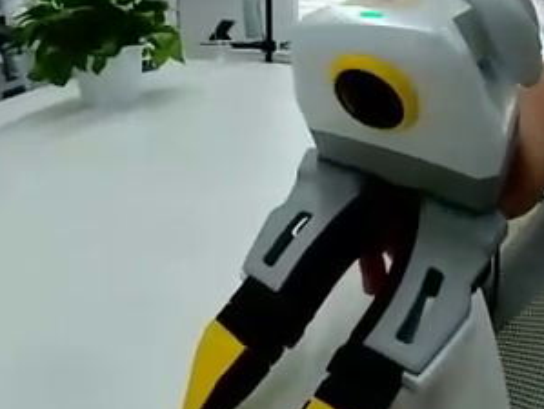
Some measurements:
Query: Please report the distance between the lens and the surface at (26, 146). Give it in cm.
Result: 50.3
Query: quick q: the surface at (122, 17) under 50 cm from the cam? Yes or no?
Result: no
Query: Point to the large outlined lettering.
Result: not in this picture
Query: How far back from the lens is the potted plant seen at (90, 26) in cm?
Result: 62.8
